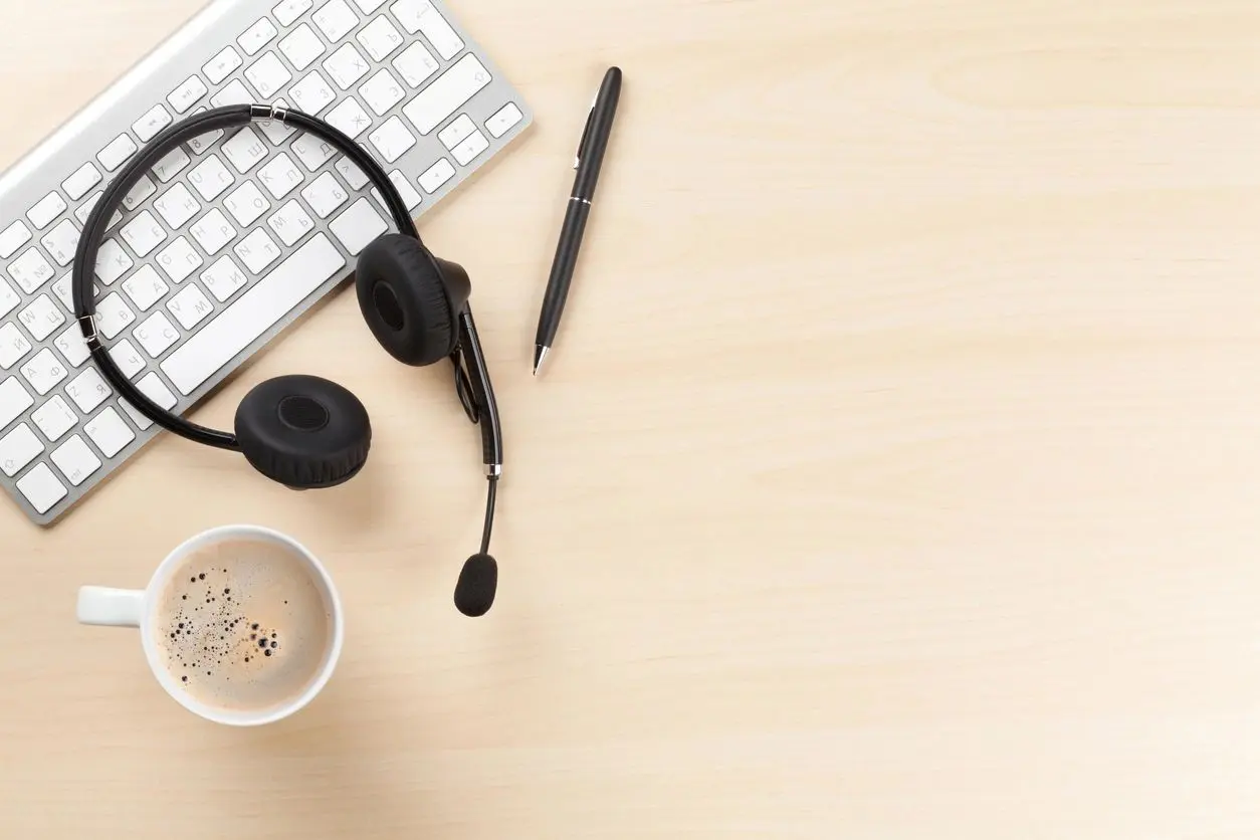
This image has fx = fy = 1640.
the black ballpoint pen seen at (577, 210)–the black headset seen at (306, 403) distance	14.2 centimeters
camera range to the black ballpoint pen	70.9 centimeters
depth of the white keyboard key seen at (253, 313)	69.7 centimeters
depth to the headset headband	68.1 centimeters
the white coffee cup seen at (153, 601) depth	65.4 centimeters
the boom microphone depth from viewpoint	68.6 centimeters
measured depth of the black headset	67.6 centimeters
